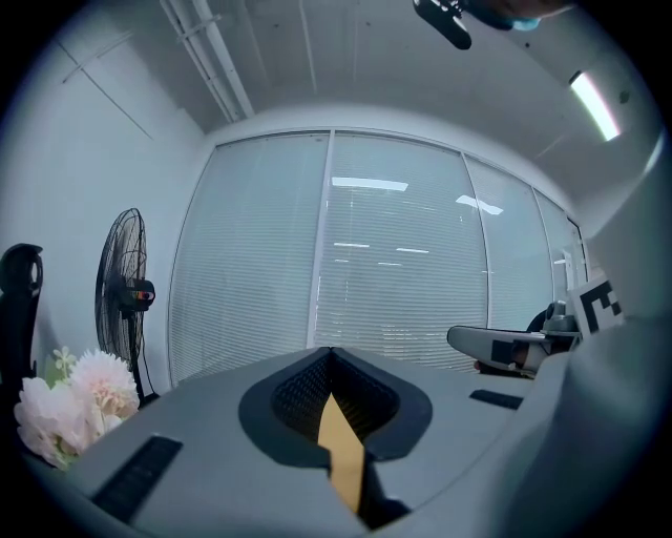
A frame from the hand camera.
Operator: The spot at <211, 331> — depth in m? Leave out the unit.
Robot: 0.820
Operator: Looking at this photo, is the spot at <230, 137> or the spot at <226, 233> farther from where the picture was taken?
Robot: spot at <230, 137>
Operator: Estimate, in the real 3D scene, the distance from the spot at <457, 365> to the spot at <211, 331>. [m] Leave out the unit.
Robot: 1.545
